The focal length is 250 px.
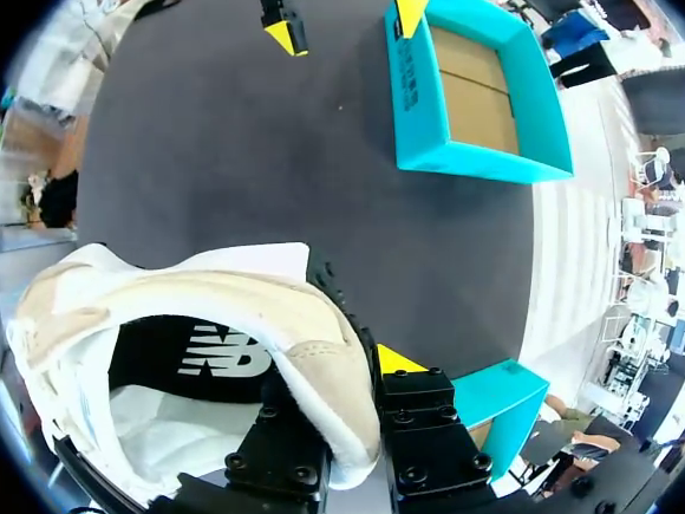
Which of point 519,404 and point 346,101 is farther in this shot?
point 519,404

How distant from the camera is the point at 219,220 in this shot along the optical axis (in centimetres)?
33.7

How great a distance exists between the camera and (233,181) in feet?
1.095

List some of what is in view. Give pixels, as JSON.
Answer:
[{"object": "shoe", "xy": [202, 320]}]

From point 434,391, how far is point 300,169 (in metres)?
0.338

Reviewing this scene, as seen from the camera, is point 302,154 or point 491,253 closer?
point 302,154

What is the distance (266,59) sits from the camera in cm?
31.1

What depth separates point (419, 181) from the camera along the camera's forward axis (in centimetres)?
37.7

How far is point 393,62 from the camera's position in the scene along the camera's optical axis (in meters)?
0.321

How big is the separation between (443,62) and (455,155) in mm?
278

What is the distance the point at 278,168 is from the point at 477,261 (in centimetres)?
37.8

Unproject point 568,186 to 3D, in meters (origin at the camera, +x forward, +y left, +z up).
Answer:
(1.409, -1.932, 0.616)

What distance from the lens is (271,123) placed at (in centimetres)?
33.1

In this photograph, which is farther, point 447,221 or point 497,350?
point 497,350

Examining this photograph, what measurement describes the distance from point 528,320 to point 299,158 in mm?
1948

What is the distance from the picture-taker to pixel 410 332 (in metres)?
0.406

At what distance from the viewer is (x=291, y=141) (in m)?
0.340

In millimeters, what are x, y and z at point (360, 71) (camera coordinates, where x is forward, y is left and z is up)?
(338, -25, 317)
